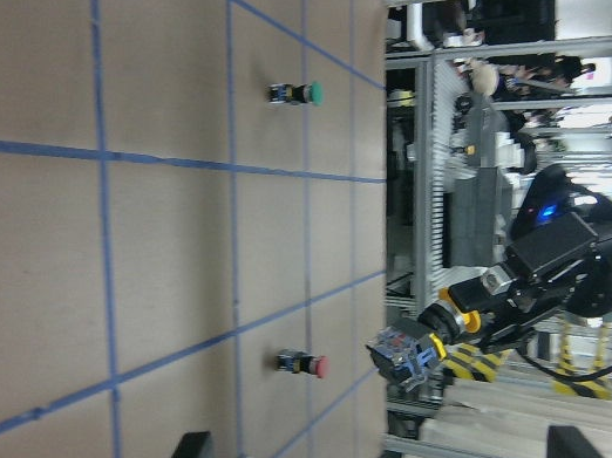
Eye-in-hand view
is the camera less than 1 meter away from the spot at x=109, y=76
Yes.
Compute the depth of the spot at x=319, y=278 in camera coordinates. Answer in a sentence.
The spot at x=319, y=278 sits about 0.861 meters away.
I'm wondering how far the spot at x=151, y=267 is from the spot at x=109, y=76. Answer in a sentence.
It's about 0.191 meters.
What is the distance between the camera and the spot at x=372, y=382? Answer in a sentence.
It's roughly 1.035 meters from the lens.
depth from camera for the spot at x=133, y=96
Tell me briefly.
About 0.550 meters.
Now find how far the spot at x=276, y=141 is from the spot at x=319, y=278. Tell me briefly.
Looks like 0.235 meters.
